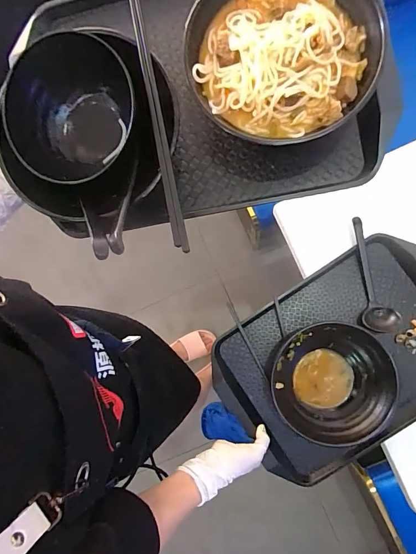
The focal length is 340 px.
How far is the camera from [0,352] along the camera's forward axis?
0.273m

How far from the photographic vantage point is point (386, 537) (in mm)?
1101

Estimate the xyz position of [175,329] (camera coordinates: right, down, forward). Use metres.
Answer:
(-0.126, 0.208, 1.317)

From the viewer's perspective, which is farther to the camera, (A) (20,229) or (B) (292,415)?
(A) (20,229)

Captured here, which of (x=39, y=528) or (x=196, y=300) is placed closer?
(x=39, y=528)

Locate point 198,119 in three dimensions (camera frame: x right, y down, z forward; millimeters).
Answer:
(-10, -184, 424)

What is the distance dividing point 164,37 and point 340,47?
0.701 feet

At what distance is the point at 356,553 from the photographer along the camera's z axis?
112.8 cm

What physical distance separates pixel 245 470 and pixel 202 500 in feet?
0.272

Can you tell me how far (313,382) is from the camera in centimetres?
56.1

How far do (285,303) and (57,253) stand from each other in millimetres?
1072

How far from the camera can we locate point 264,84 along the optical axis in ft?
1.150

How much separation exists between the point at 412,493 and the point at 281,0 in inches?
28.99

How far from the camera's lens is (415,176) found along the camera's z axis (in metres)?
0.641

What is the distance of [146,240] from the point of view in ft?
4.683

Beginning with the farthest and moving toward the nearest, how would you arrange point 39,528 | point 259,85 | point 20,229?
point 20,229, point 259,85, point 39,528

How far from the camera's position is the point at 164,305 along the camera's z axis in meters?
1.356

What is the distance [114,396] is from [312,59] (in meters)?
0.420

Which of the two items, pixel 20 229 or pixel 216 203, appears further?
pixel 20 229

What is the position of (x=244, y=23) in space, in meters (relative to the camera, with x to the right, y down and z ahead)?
(0.038, -0.254, 0.368)

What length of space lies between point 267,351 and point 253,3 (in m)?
0.476

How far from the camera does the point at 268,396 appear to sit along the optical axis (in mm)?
588

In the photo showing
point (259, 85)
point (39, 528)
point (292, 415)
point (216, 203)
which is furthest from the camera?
point (292, 415)
